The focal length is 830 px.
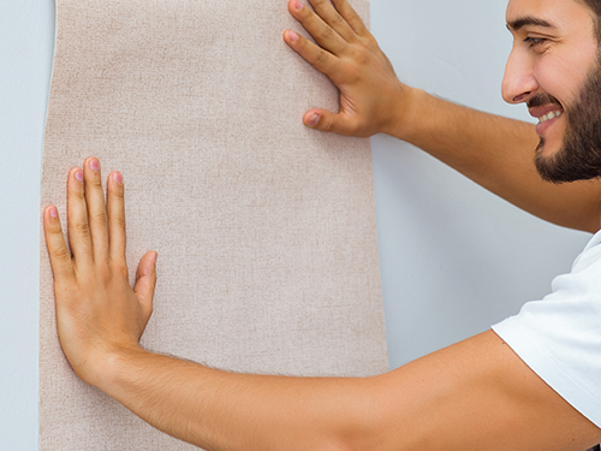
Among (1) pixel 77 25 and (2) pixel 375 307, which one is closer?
(1) pixel 77 25

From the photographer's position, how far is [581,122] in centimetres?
103

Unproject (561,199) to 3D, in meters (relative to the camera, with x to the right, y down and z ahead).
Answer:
(0.42, -0.04, 1.34)

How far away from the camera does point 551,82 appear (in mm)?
1048

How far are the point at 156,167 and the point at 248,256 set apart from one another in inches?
6.7

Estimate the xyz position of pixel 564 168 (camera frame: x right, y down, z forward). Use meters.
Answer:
(0.34, -0.07, 1.07)

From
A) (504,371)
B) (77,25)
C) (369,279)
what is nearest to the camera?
(504,371)

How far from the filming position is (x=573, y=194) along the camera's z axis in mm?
1348

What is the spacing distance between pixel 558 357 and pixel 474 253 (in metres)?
0.57

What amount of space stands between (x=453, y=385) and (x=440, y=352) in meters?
0.04

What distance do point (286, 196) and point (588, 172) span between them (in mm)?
394

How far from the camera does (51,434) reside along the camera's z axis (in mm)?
972

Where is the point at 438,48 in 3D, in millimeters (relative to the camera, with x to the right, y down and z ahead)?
(217, -279, 1292)

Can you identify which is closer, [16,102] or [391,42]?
[16,102]

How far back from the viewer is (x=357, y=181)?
3.91 ft

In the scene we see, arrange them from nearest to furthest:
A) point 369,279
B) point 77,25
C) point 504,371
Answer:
point 504,371, point 77,25, point 369,279

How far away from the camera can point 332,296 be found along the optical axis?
1.16m

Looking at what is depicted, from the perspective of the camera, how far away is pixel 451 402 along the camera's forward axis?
82 centimetres

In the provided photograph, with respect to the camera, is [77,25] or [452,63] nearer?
[77,25]

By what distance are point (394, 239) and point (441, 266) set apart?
0.10m

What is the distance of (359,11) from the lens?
1195mm

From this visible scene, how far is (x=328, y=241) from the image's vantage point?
1157mm

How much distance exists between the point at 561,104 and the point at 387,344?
0.44 m
